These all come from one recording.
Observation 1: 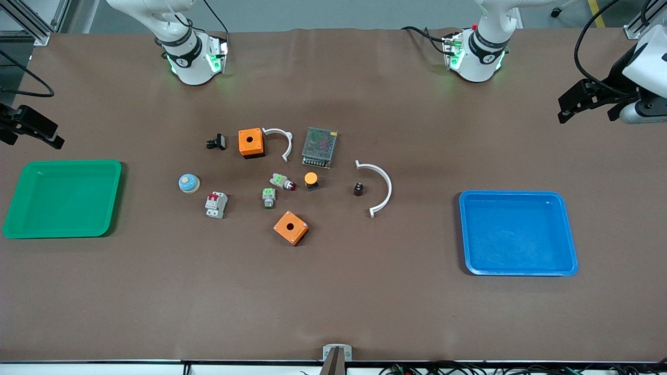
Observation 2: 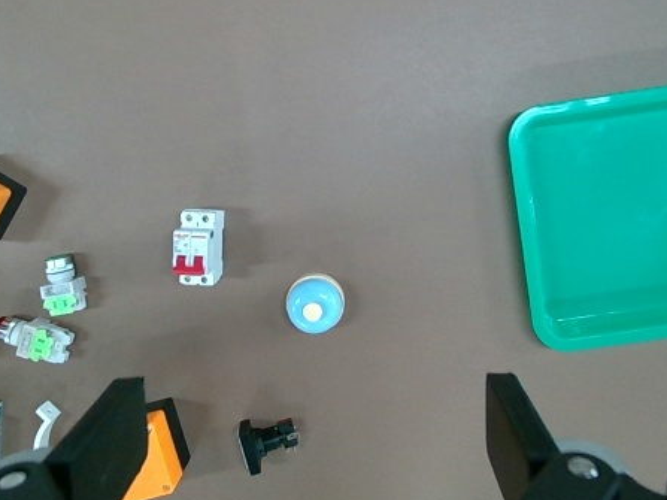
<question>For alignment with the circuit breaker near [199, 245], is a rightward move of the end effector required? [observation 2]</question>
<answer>No.</answer>
